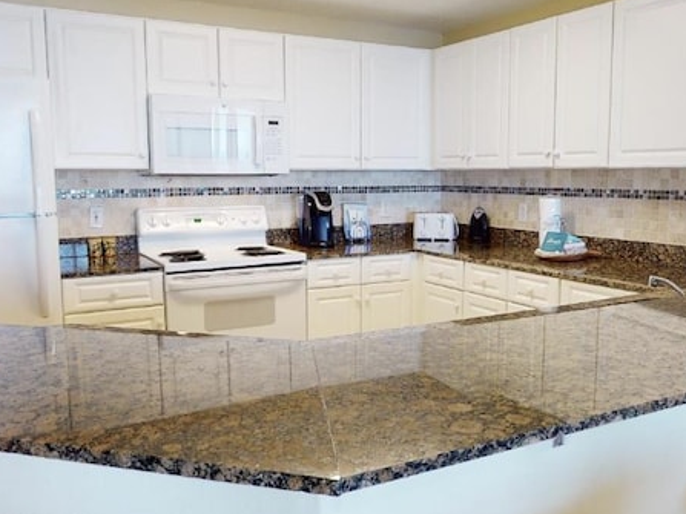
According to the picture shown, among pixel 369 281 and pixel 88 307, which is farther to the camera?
pixel 369 281

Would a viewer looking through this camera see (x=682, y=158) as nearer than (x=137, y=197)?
Yes

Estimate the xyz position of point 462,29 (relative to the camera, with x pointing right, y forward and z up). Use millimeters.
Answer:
(808, 4327, 1531)

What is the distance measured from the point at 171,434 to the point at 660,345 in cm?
88

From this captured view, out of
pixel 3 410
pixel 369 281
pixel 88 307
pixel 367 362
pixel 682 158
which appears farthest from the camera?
pixel 369 281

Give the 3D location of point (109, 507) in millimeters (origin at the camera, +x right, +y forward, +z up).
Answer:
(-320, 932, -345)

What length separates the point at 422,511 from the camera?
2.89ft

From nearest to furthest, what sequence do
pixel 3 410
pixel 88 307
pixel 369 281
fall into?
pixel 3 410 → pixel 88 307 → pixel 369 281

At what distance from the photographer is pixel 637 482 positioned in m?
1.08

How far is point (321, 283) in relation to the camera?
3680 mm

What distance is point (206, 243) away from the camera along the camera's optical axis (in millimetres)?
3952

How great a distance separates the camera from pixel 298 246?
4099mm

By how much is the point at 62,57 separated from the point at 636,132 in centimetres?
275

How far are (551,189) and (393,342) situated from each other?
285 cm

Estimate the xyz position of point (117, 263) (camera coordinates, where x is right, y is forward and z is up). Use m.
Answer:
(-1.15, 3.47, -0.03)

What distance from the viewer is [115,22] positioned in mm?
3390

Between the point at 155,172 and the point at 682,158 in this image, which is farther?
the point at 155,172

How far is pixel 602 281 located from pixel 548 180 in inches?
48.2

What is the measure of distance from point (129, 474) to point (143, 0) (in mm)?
3350

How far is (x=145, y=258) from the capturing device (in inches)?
142

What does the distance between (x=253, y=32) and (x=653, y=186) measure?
230 cm

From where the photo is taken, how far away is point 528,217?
3955mm

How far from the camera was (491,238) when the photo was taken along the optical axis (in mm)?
4226
